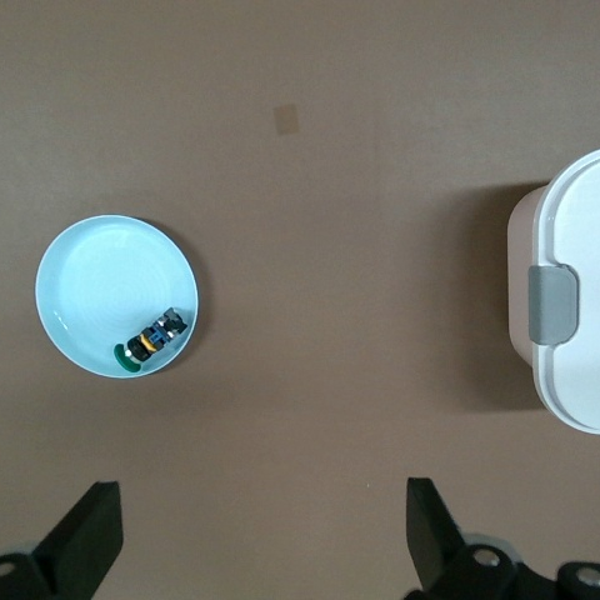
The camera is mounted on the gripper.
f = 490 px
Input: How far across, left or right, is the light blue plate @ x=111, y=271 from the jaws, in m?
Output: That's 0.202 m left.
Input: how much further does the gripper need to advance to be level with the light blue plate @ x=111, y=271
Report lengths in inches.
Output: It's 15.5 in.
